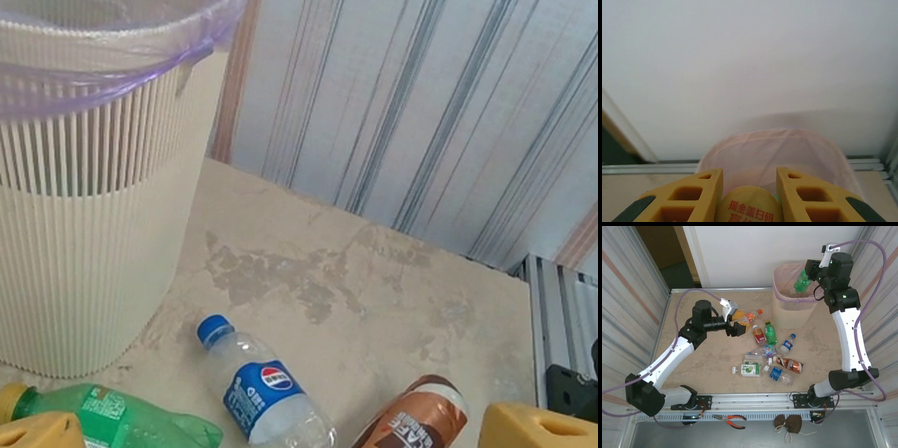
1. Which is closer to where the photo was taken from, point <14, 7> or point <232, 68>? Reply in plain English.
I'd say point <14, 7>.
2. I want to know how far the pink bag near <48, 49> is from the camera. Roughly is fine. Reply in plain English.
Its depth is about 24 cm.
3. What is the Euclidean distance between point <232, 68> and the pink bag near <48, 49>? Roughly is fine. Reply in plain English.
It's about 53 cm.
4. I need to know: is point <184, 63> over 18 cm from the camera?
Yes
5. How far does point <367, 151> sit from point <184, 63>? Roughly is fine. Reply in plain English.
roughly 48 cm
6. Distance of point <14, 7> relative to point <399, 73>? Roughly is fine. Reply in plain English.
About 45 cm apart.
